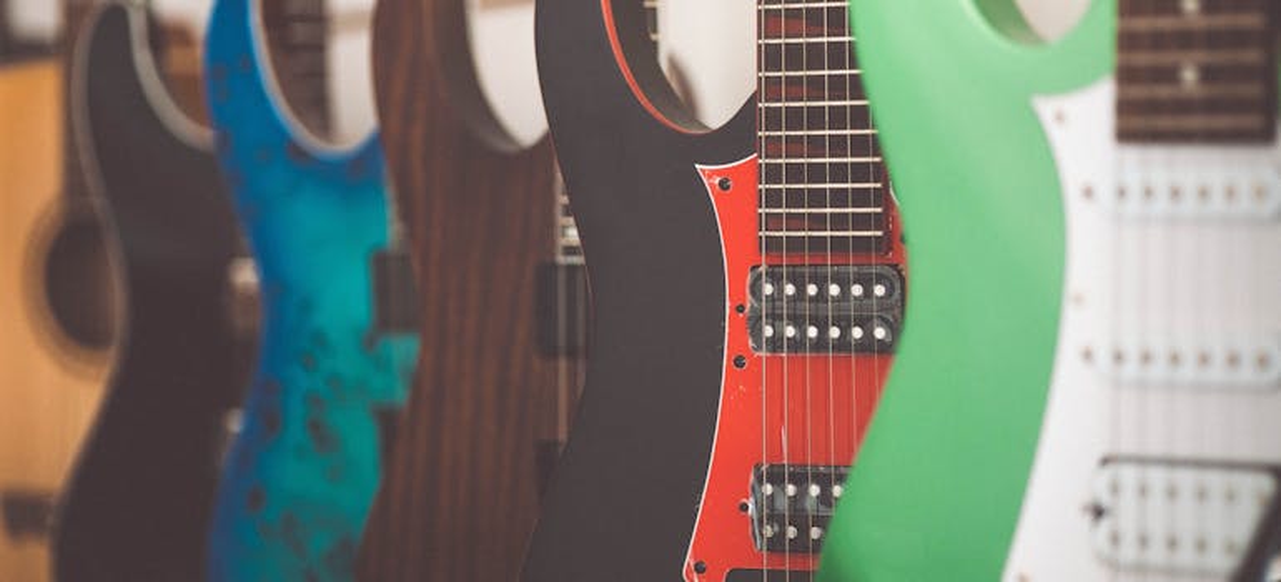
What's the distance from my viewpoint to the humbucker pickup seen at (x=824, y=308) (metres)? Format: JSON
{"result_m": 0.904}
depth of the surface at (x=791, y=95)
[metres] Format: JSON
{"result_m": 0.915}
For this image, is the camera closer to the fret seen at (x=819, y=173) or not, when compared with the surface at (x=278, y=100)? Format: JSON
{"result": true}
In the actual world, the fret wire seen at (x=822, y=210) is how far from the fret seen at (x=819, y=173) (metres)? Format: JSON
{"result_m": 0.018}
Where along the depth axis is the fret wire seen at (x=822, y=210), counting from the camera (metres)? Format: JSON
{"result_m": 0.908}
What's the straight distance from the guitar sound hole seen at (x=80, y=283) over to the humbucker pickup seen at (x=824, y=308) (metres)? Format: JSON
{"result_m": 0.526}
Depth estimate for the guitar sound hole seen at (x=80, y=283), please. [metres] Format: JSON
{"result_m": 1.202}
